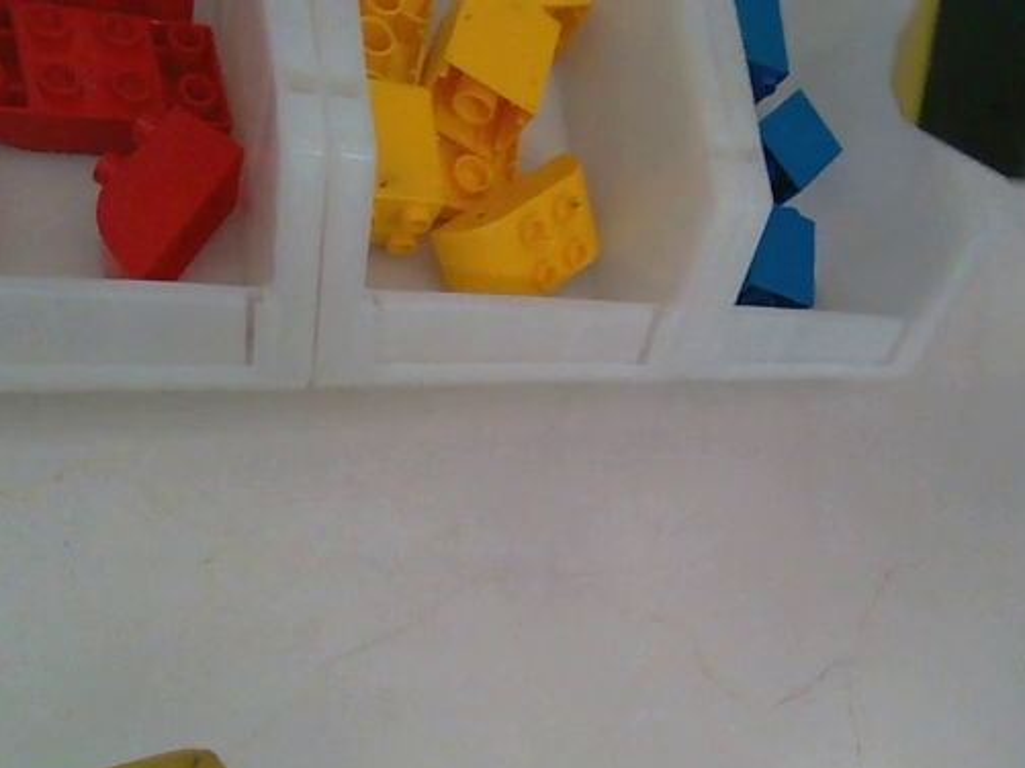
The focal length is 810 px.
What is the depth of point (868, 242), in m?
0.34
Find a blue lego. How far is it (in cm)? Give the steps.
Pixel: (798, 144)
Edges: (768, 116), (813, 180)
Size in the image = sqrt((813 - 768)**2 + (180 - 116)**2) = 78 px
Real size ~ 3.1 cm
Distance from the camera = focal length * real size / size in the image = 810 * 3.1 / 78 = 32.2 cm
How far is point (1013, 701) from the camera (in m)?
0.38
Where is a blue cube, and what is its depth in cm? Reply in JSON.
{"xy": [764, 72], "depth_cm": 32.7}
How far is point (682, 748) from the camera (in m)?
0.29
